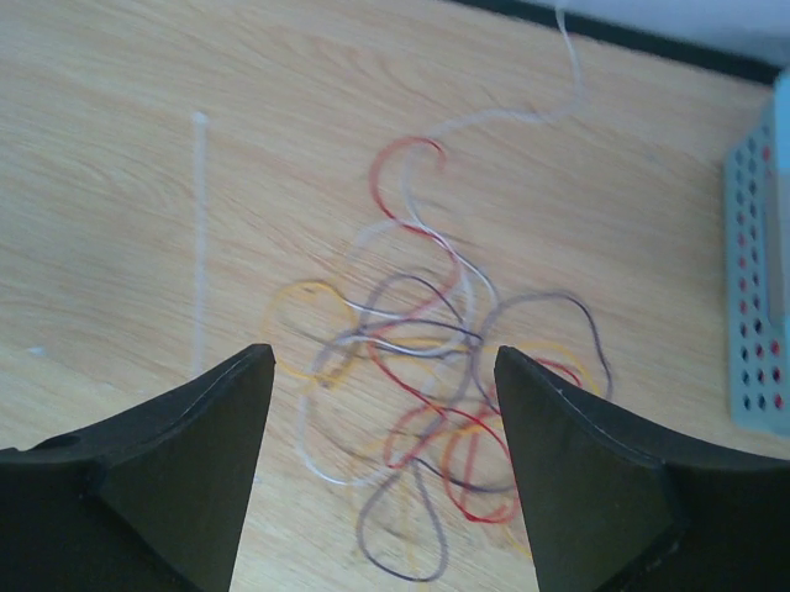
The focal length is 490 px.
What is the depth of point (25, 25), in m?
0.437
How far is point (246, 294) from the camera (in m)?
0.360
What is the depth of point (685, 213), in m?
0.340
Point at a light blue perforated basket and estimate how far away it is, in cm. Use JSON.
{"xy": [758, 163], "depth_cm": 29.7}
